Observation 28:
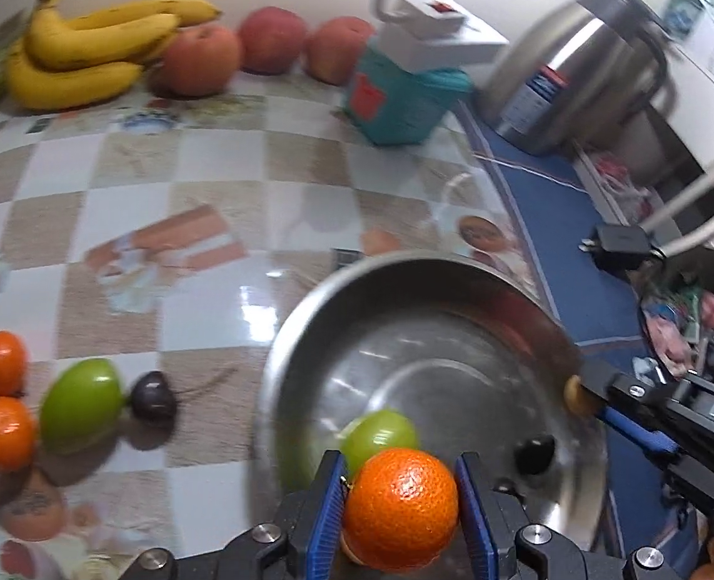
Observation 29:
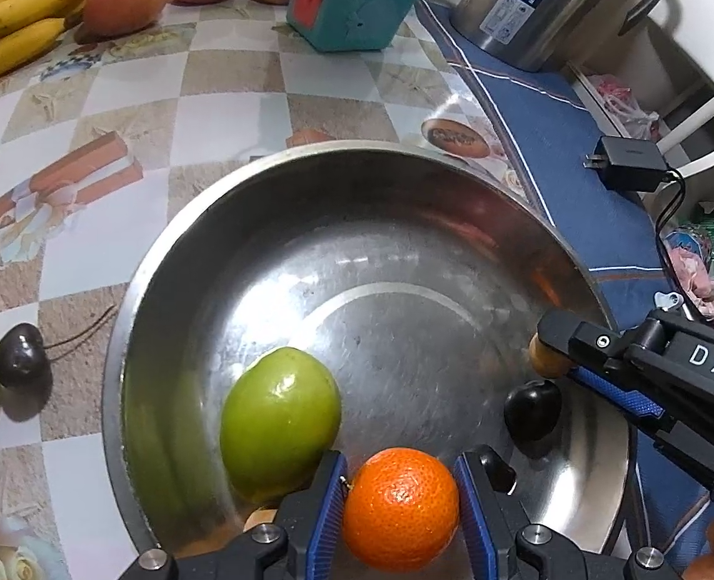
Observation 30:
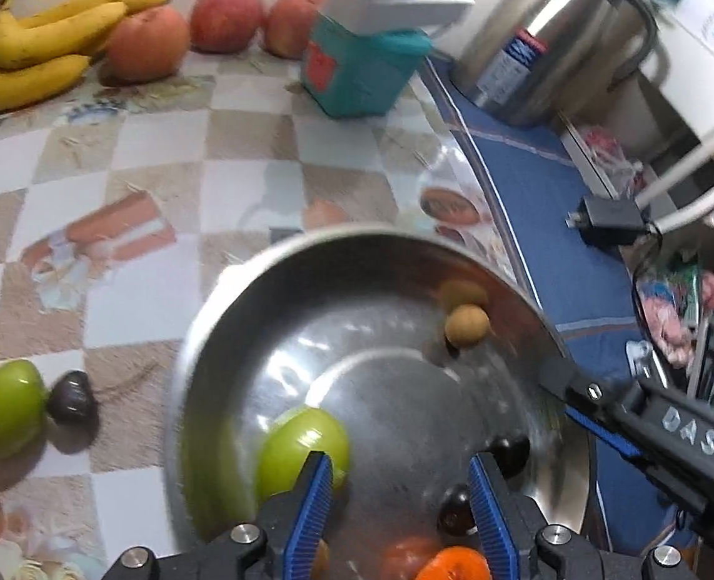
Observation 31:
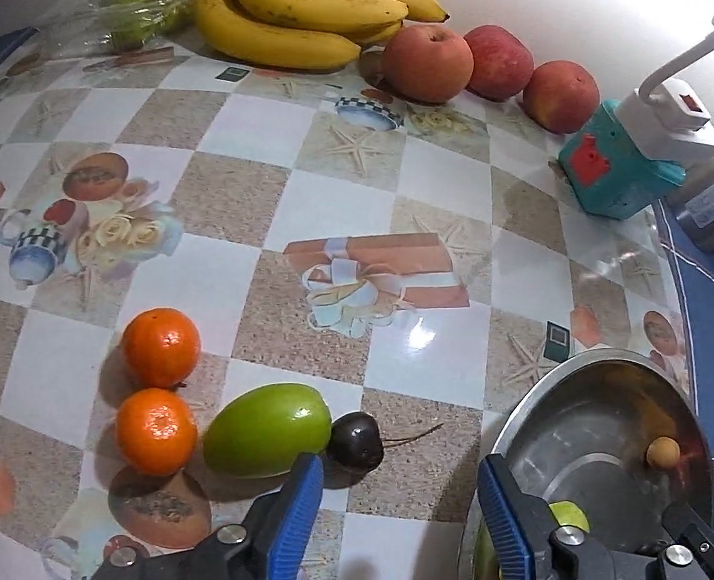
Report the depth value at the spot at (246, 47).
26.1 cm
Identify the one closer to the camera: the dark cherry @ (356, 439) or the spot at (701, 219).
the dark cherry @ (356, 439)
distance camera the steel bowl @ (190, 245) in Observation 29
13.3 cm
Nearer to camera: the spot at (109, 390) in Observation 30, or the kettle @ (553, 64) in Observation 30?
the spot at (109, 390) in Observation 30
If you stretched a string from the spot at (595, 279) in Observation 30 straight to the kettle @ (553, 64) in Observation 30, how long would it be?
25.3 cm
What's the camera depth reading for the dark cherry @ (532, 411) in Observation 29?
15.4 cm
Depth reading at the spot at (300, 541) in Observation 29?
6.7 cm
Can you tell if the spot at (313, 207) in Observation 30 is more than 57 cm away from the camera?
nope
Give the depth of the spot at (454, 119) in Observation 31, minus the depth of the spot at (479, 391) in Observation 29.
12.3 cm
